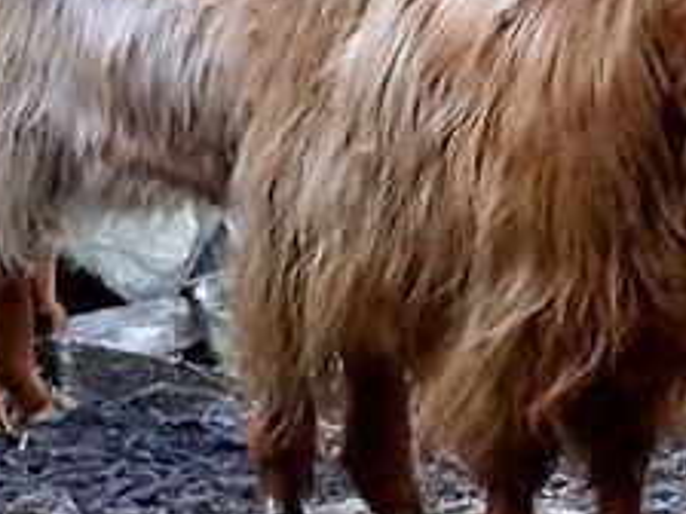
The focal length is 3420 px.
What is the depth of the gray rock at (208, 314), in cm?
1050.0
